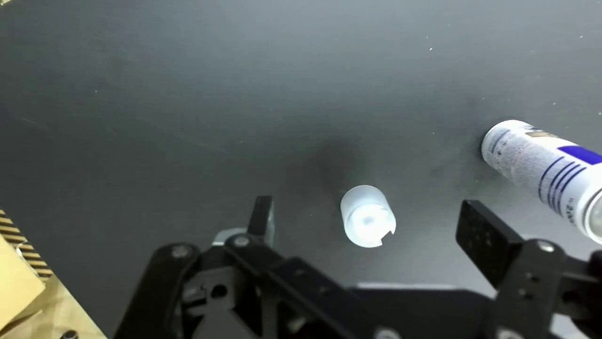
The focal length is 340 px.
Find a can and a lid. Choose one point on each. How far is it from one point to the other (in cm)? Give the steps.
Can: pixel (540, 164), depth ≈ 31.5 cm
Lid: pixel (368, 214), depth ≈ 39.7 cm
Offset in the image plane ≈ 15.2 cm
Depth offset = 39.7 − 31.5 = 8.2 cm
Total distance = √(offset in the image plane² + depth offset²) = √(15.2² + 8.2²) = 17.3 cm
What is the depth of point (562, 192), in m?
0.28
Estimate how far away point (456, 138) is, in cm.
41.3
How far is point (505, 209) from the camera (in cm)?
44.9
